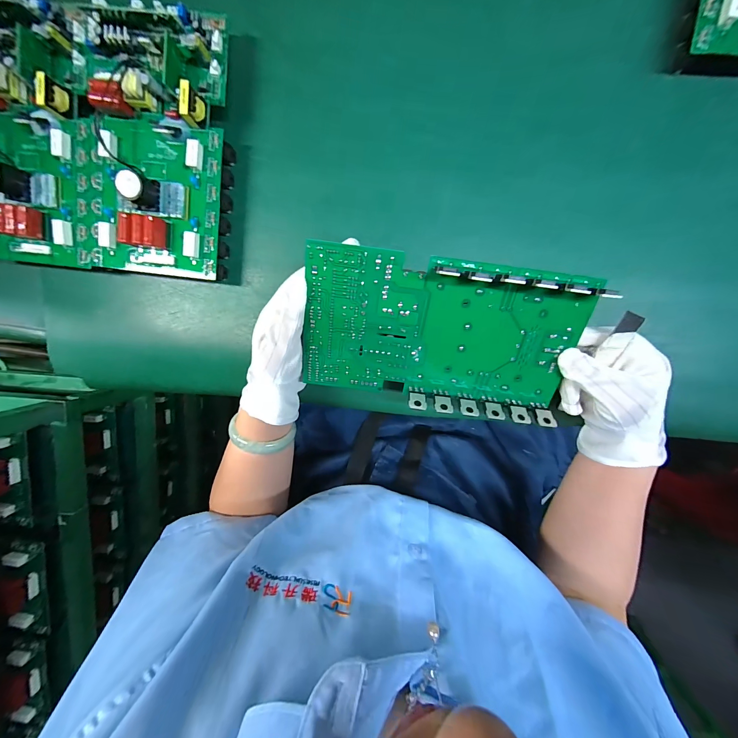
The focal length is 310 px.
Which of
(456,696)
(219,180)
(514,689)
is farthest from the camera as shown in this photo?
(219,180)

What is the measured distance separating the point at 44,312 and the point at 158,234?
0.610 feet

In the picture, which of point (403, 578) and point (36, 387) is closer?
point (403, 578)

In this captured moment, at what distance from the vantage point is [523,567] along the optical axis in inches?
11.75

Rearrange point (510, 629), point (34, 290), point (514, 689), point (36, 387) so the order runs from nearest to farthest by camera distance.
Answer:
point (514, 689), point (510, 629), point (34, 290), point (36, 387)

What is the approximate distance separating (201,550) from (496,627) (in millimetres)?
264

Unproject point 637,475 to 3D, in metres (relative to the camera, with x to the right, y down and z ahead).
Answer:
(0.253, 0.100, 0.292)

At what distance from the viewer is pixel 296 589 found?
0.238m

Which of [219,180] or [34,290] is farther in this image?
[34,290]

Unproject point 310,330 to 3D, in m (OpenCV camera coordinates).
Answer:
(-0.051, -0.033, 0.267)

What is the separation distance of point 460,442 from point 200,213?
17.14 inches

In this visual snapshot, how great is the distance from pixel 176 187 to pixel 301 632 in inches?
15.05

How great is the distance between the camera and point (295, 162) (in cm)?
31.2

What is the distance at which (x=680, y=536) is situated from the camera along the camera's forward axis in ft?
3.743

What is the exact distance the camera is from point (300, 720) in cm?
14.6

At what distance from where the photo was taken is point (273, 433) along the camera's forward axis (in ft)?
1.067

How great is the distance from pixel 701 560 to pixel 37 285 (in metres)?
1.886

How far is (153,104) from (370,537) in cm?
44.5

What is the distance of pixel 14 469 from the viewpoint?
1.126 feet

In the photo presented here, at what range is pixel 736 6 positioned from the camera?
244 mm

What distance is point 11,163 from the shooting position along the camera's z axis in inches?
11.22

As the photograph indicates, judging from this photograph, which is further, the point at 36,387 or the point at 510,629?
the point at 36,387

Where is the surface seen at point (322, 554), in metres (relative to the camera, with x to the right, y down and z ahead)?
(-0.040, 0.161, 0.269)
